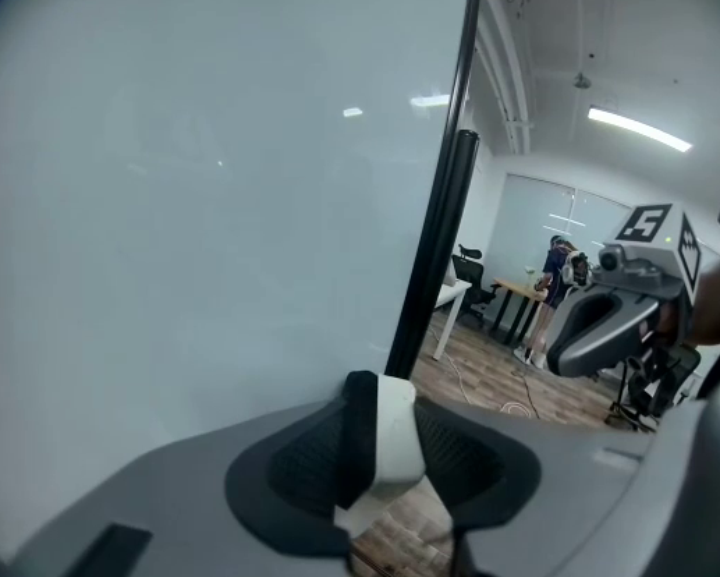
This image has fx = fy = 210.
How far away does pixel (294, 353) sit from the point where this was shot? Tell me briefly.
It's 9.6 cm away.

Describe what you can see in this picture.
A gripper holds a black and white object beside a large glossy white panel, with another gripper bearing a marker cube on the right and a person standing by a table in an office with a wood-look floor.

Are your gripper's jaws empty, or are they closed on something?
They are closed on a small black and white object.

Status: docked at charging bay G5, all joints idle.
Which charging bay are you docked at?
Bay G5

For this image, determine the depth of pixel (259, 296). Tell me briefly.
Around 7.3 cm.

I need to know which of the eraser at (389, 429) and pixel (444, 314) is farther from the camera. Tell me briefly.
Pixel (444, 314), I'd say.

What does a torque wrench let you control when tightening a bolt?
How much torque is applied

Can you tell me which is farther away, pixel (195, 223) or pixel (398, 400)? Tell me briefly.
Pixel (398, 400) lies farther out.

